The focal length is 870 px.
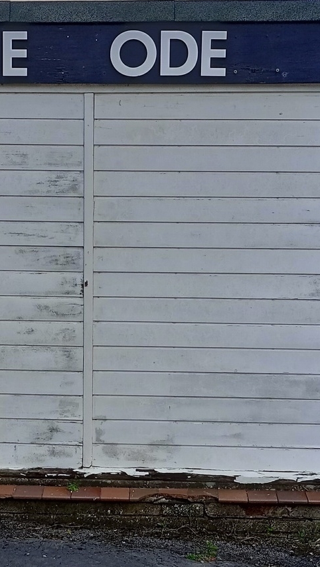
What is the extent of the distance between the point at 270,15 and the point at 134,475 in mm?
2970

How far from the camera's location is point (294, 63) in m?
5.45

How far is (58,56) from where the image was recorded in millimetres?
5456

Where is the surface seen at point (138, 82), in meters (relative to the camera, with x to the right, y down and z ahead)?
(-0.14, -1.25, 5.46)

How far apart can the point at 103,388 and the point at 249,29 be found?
2.40m

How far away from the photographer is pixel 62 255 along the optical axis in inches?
218

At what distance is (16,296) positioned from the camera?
18.2ft

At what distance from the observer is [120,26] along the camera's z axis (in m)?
5.42

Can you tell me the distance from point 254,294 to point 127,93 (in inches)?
58.6

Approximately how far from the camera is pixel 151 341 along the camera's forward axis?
18.2ft

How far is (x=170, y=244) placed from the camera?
554 centimetres

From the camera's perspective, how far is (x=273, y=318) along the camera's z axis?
219 inches

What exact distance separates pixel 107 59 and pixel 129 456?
8.22ft

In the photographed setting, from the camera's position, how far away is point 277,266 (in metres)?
5.55

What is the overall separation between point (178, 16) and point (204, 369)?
218 cm

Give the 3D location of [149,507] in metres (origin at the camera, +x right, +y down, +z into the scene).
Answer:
(-0.07, 1.41, 5.44)

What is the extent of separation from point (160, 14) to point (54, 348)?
2167mm

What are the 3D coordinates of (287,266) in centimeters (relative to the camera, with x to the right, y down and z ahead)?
(80, -10, 555)
